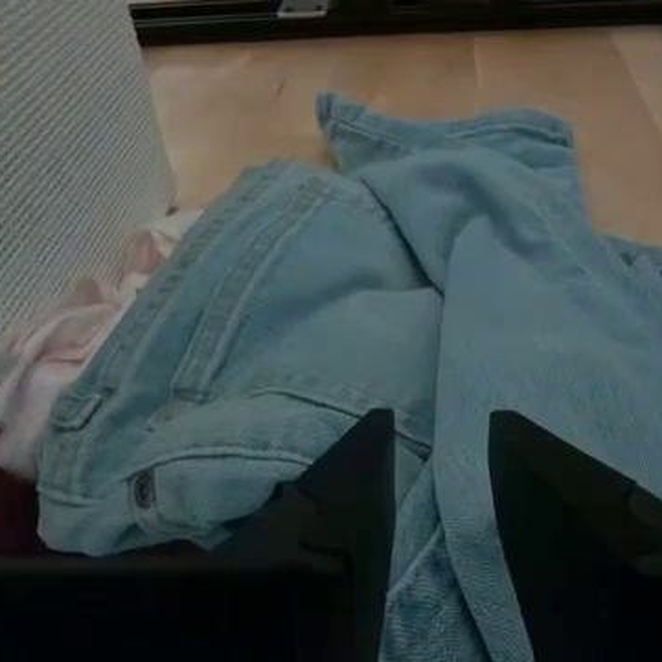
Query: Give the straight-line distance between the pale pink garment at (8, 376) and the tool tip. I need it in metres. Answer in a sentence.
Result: From the end effector fingertips to the pale pink garment at (8, 376) it is 0.178 m.
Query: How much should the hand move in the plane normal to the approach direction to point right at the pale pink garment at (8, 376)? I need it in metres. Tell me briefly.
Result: You'd move 0.147 m to the left and 0.029 m down.
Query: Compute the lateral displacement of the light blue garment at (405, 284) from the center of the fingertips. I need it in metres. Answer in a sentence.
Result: To line the gripper up with the light blue garment at (405, 284), it needs to move 0.004 m to the left.
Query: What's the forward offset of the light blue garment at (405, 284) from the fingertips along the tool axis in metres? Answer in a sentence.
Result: The light blue garment at (405, 284) lies ahead of the gripper tips, along the gripper axis, by 0.144 m.
